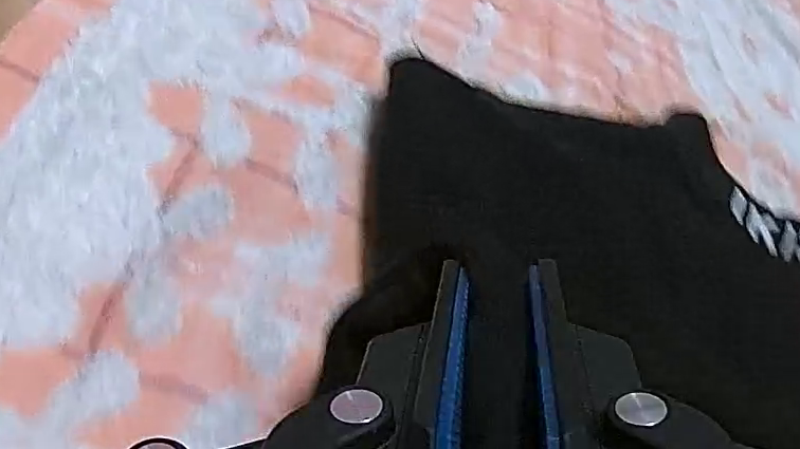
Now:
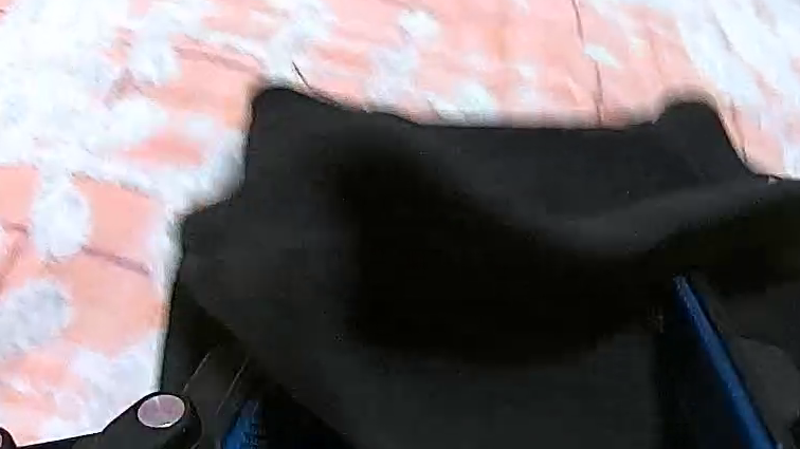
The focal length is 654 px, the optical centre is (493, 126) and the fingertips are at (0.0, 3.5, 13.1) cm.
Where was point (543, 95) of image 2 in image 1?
[579, 91]
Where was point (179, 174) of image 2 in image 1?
[318, 112]
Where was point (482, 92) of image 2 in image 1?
[537, 82]
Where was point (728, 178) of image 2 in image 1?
[709, 180]
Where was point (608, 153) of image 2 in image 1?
[629, 146]
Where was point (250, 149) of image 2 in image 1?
[391, 105]
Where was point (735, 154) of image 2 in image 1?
[718, 165]
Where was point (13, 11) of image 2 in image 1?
out of view
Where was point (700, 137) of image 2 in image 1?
[695, 145]
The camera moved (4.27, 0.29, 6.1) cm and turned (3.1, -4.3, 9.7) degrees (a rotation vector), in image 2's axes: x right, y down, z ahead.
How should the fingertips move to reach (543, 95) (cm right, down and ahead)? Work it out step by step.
Match in image 1: (579, 91)
Lens distortion: small
Without the rotation = (579, 91) rotated by (-3.1, 4.3, -9.7) degrees = (625, 108)
Shift in x = 625 - 543 = 82 px
Pixels from centre = 625 - 493 = 132 px
Depth = (focal length · move right - pixels from centre · move ahead) / shift = (654 · 4.27 - 132 · 6.1) / 82 = (2792.58 - 805.2) / 82 = 1987.38 / 82 = 24.2 cm
Right of the camera = (x - centre x) · depth / focal length = (543 - 493) · 24.2 / 654 = 1.9 cm
Down from the camera = (y - centre y) · depth / focal length = (95 - 126) · 24.2 / 654 = -1.1 cm
Offset = (right, down, depth) - fingertips = (1.9, -1.1, 24.2) - (0.0, 3.5, 13.1) = (1.9, -4.6, 11.1) cm
Would the fingertips close on that exact spot? no
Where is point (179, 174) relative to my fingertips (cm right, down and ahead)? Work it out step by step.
Match in image 1: (318, 112)
Lens distortion: too large to triangulate
Depth by eye ≈ 16.3 cm
Right of the camera ≈ -8.6 cm
Down from the camera ≈ 1.3 cm
Offset = (right, down, depth) - fingertips = (-8.6, 1.3, 16.3) - (0.0, 3.5, 13.1) = (-8.6, -2.2, 3.2) cm
Would the fingertips close on that exact spot? no
